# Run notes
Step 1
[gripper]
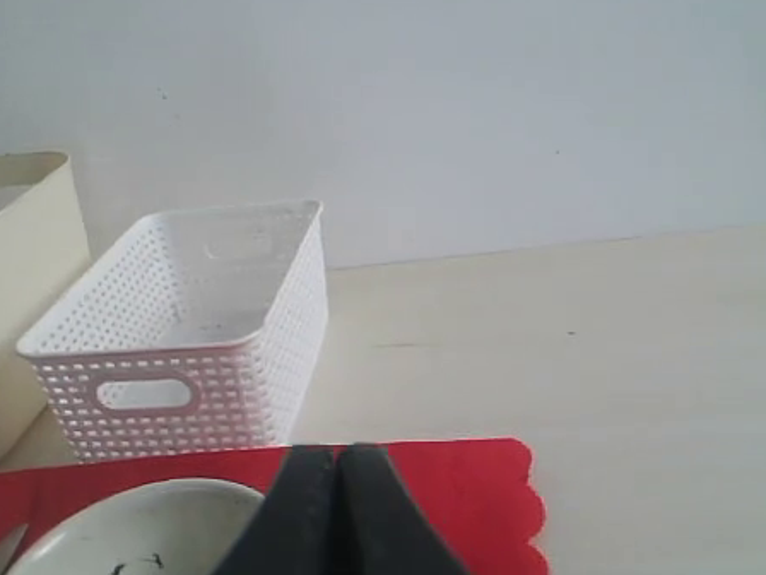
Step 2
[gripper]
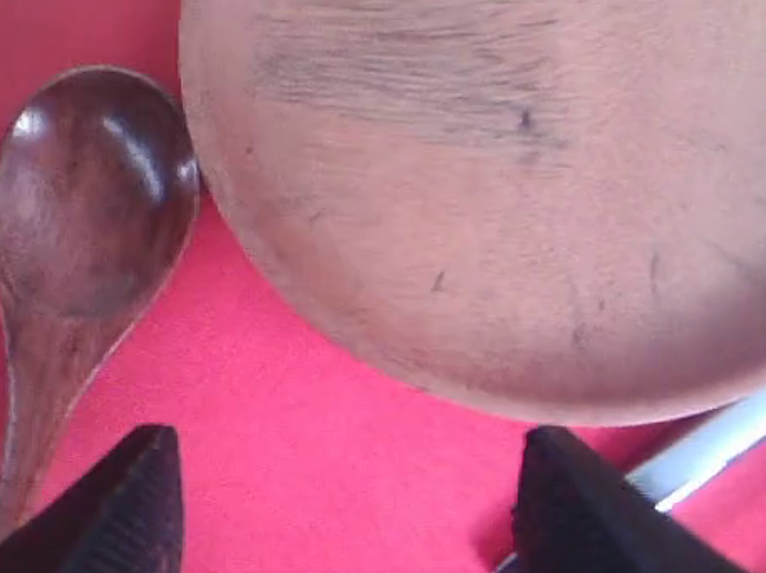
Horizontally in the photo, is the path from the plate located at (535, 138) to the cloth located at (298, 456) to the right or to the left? left
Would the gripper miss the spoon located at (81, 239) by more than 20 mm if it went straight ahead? yes
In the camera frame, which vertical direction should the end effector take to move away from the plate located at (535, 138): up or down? down
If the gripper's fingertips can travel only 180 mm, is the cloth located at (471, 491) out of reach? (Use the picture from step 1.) yes
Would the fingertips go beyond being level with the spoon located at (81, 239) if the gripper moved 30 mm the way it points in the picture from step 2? no
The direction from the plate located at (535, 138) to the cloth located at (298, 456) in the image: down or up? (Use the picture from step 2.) down
